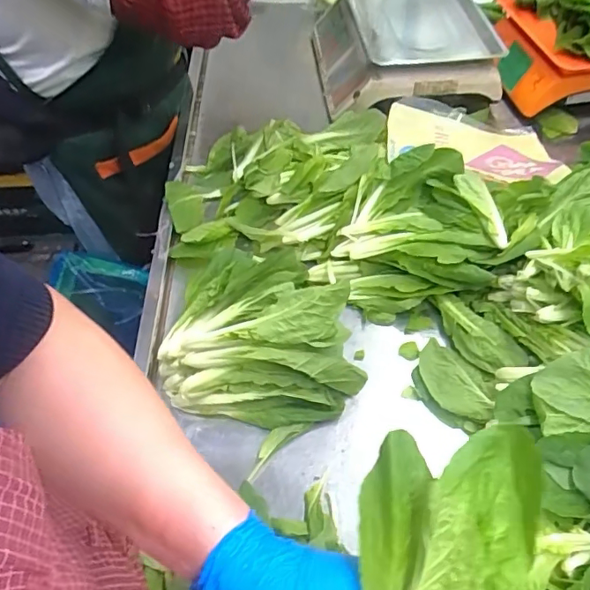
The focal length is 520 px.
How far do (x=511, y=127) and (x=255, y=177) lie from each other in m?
0.490

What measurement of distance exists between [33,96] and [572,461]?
0.888 meters

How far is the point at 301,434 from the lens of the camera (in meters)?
0.596

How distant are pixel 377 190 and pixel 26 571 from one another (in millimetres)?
593

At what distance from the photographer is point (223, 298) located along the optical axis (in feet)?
2.108

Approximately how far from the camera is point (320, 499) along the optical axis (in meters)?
0.543

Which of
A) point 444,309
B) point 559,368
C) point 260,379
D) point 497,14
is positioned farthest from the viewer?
point 497,14

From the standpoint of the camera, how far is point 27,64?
78.5 cm

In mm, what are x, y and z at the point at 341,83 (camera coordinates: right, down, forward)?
(90, -390, 996)

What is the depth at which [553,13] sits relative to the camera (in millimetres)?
917

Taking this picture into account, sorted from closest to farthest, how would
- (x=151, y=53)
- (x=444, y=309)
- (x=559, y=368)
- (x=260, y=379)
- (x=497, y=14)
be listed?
(x=559, y=368) < (x=260, y=379) < (x=444, y=309) < (x=151, y=53) < (x=497, y=14)

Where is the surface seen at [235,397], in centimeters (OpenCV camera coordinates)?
(-6.7, 11.8, 59.4)

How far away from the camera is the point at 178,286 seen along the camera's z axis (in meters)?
0.757

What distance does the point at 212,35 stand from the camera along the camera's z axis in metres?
0.686

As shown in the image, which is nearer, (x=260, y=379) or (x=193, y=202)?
(x=260, y=379)

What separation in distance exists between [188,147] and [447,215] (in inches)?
18.58

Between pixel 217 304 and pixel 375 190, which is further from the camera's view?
pixel 375 190

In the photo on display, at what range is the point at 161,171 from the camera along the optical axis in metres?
0.908

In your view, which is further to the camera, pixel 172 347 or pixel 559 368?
pixel 172 347

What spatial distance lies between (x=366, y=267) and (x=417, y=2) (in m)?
0.616

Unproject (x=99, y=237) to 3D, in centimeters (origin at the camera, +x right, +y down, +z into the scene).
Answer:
(-35.9, -10.3, 101.7)

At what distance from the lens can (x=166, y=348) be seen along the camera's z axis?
607mm

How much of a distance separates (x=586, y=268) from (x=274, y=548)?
16.84 inches
